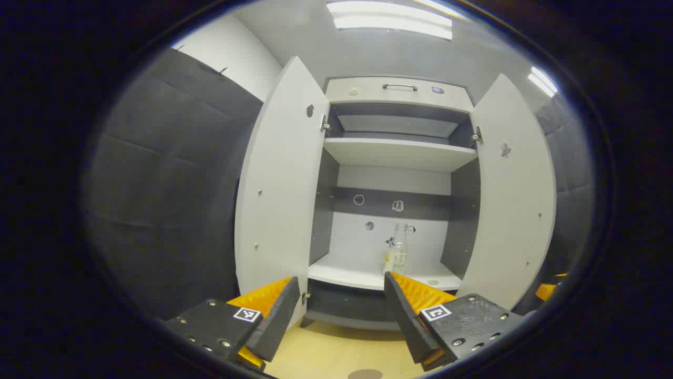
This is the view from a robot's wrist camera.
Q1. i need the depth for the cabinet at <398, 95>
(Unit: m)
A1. It's about 0.44 m away.

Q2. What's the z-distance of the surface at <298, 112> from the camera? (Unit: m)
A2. Its depth is about 0.32 m.

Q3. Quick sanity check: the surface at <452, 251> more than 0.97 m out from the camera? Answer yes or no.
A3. no

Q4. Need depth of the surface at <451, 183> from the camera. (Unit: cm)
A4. Approximately 62 cm.

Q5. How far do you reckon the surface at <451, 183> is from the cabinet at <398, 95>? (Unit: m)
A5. 0.48 m or so.

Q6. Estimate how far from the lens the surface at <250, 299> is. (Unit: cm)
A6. 9 cm or so.

